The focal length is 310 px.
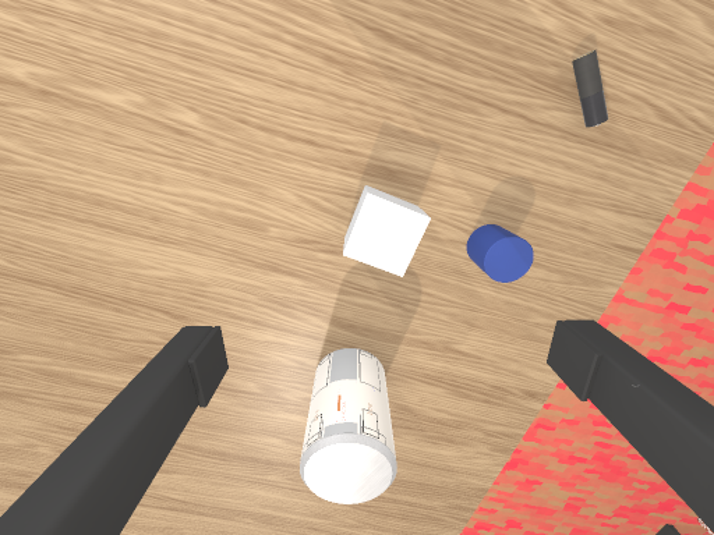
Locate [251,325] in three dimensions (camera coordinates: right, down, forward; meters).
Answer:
(-0.106, 0.058, 0.311)

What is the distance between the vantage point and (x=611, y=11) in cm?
22.0

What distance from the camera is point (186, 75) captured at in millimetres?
233

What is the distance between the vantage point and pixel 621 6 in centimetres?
21.9

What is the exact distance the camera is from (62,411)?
350mm

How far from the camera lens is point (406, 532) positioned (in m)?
0.434

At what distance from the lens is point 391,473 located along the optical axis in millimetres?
231

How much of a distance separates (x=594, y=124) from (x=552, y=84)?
0.044 meters

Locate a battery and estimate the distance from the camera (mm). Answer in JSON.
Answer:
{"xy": [590, 89], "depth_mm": 226}

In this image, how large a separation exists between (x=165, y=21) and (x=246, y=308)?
0.765ft

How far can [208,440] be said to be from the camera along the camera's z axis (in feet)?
1.207

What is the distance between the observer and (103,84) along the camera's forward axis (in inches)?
9.22

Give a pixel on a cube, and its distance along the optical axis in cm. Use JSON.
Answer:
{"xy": [385, 231], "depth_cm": 22.6}

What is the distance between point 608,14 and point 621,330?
1.299 metres

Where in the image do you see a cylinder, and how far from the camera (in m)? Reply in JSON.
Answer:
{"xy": [499, 252], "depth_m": 0.240}

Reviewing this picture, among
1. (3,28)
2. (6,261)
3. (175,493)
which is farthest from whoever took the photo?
(175,493)

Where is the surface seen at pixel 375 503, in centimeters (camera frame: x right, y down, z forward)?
(2.5, 31.4, 41.1)

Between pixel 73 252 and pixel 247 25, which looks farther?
pixel 73 252

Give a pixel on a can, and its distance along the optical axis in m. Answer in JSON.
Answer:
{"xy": [349, 429], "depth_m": 0.225}

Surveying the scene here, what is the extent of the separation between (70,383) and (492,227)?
0.462 m

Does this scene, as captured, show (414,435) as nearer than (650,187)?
No
